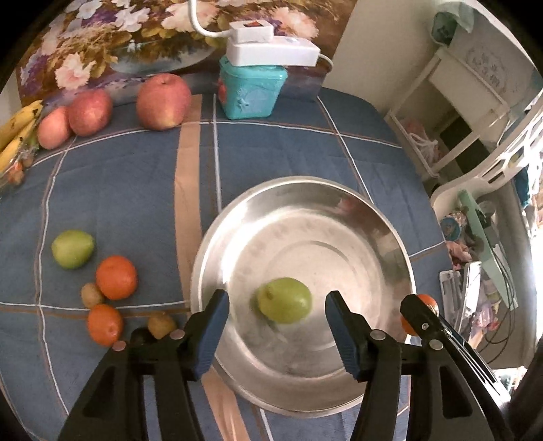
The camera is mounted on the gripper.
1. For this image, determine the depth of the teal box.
0.214 m or so.
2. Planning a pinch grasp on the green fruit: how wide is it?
About 0.047 m, judging by the image.
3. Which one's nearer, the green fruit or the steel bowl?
The green fruit is nearer the lens.
